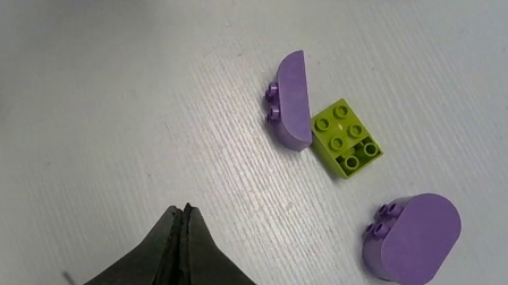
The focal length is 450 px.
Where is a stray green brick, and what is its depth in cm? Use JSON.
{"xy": [344, 144], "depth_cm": 29.6}
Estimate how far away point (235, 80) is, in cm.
32.5
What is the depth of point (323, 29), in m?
0.332
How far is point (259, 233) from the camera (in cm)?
30.9
